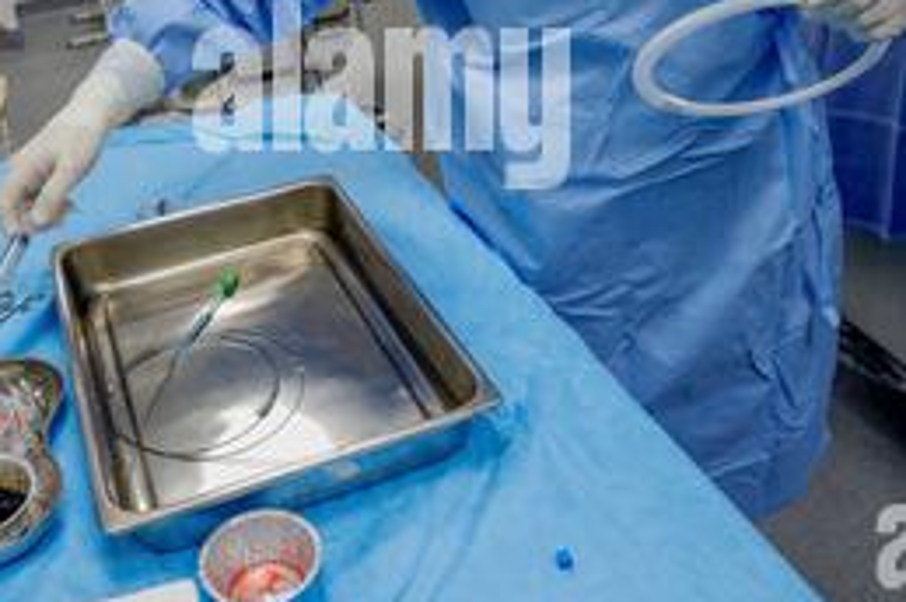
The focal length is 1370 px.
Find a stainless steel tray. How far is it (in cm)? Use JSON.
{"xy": [257, 362], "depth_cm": 117.2}
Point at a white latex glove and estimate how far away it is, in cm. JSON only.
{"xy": [75, 138], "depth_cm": 119.4}
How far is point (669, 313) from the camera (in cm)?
126.8
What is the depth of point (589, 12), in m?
1.170
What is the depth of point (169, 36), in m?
1.212
